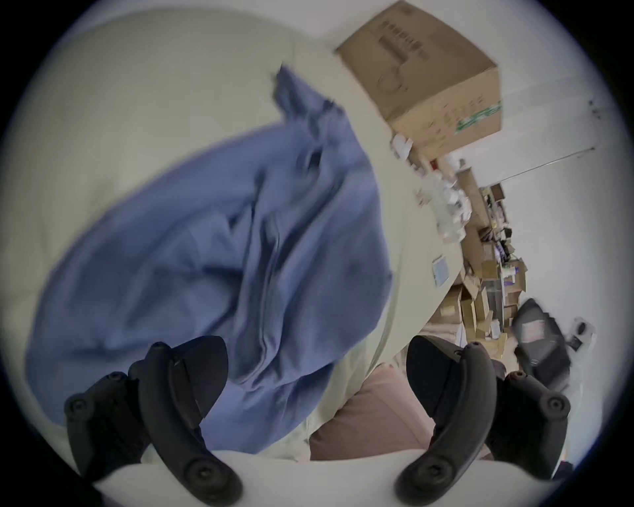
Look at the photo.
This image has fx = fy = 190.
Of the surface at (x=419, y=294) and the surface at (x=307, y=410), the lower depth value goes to the surface at (x=307, y=410).
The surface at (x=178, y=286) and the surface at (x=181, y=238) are 38 millimetres apart.
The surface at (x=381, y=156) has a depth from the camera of 393 millimetres.
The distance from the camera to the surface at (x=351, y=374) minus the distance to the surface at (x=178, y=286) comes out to 93 millimetres.
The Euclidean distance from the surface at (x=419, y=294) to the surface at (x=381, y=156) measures 331 millimetres.
